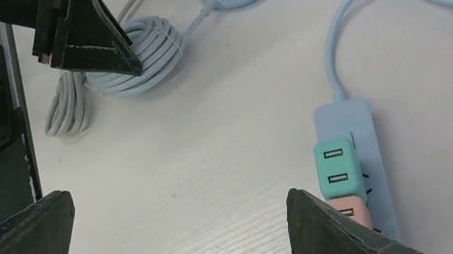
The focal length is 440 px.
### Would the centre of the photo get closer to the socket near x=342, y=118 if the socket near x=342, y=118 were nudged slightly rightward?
no

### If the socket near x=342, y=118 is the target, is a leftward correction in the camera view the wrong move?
yes

